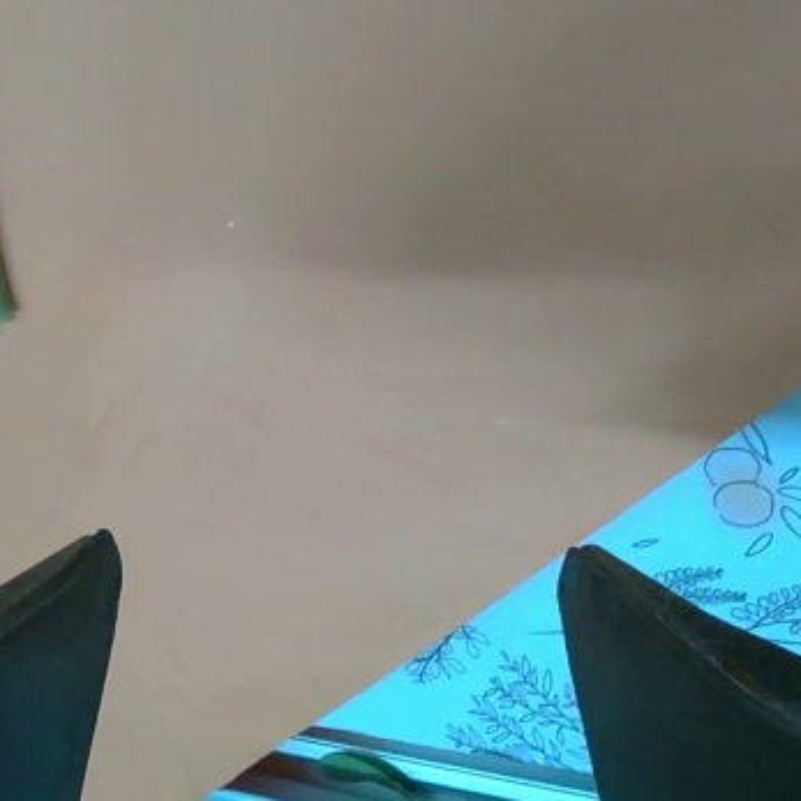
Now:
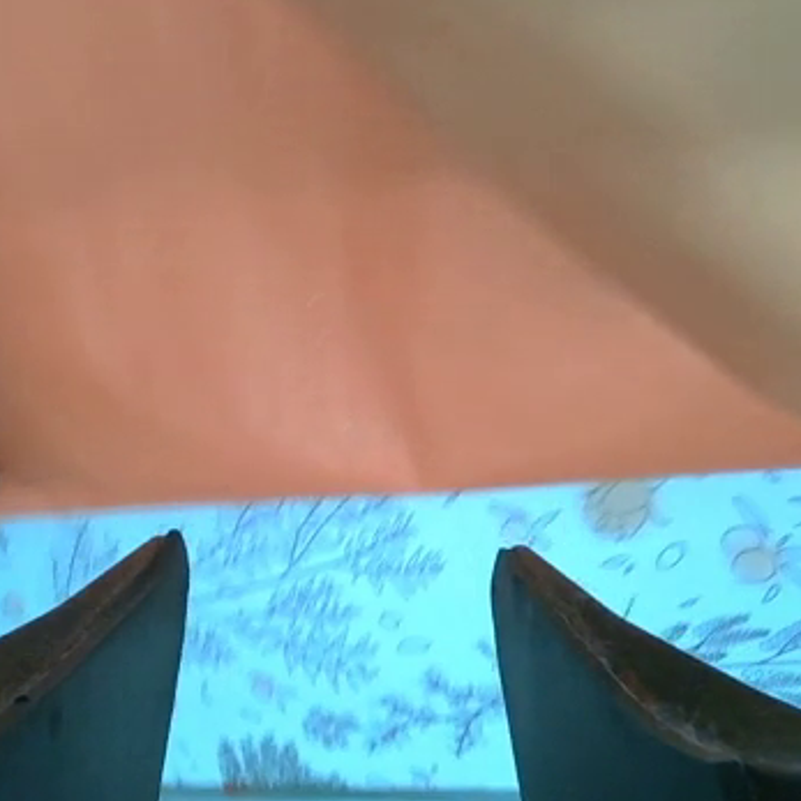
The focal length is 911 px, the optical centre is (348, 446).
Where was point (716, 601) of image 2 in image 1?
[683, 545]
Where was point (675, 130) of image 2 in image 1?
out of view
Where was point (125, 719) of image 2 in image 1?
on the gripper
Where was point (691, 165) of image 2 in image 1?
out of view
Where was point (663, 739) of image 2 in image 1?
on the gripper
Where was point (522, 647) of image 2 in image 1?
on the gripper
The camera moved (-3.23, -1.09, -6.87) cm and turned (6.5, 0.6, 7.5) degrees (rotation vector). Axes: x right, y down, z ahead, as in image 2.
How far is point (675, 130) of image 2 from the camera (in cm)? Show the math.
Match in image 1: out of view, so can't triangulate
Depth ~ 20.4 cm
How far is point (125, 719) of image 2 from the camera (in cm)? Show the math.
Match in image 1: it moves with the camera, so can't triangulate
Depth ~ 10.9 cm
